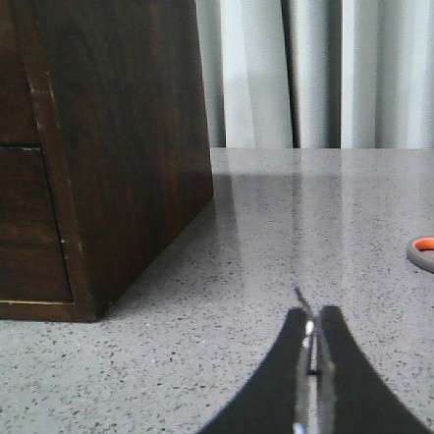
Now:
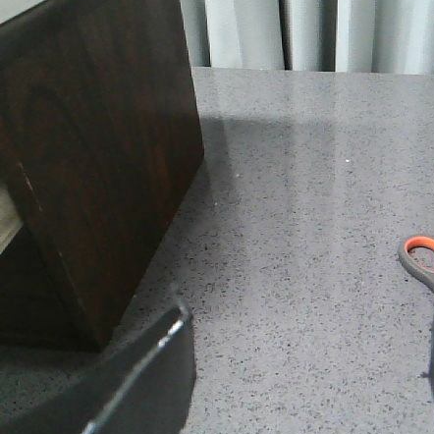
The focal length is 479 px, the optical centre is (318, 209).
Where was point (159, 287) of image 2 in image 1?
[160, 278]
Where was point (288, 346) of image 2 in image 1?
hidden
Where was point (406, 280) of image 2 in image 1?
[415, 272]
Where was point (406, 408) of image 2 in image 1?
[422, 364]
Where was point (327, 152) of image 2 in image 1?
[333, 193]
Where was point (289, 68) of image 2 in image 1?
[297, 146]
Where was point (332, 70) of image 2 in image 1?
[338, 147]
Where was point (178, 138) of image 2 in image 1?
[191, 159]
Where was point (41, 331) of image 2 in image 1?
[33, 296]
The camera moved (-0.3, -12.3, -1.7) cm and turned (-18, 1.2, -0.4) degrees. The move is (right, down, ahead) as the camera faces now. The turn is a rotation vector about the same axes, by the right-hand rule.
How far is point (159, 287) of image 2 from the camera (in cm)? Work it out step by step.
Same point in image 1: (160, 278)
Lens distortion: small
With the camera's turn undone = (160, 278) rotated by (18, -1.2, 0.4) degrees = (148, 125)
Disparity in y = 125 - 287 = -162 px
Pixels from centre = 125 - 209 = -84 px
Depth = (focal length * move down - pixels from centre * move ahead) / disparity = (479 * (-12.3) - (-84) * (-1.7)) / (-162) = (-5891.7 - 142.8) / (-162) = -6034.5 / (-162) = 37.2 cm
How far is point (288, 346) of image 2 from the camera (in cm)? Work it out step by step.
Same point in image 1: hidden, so can't triangulate
Depth: about 33.0 cm
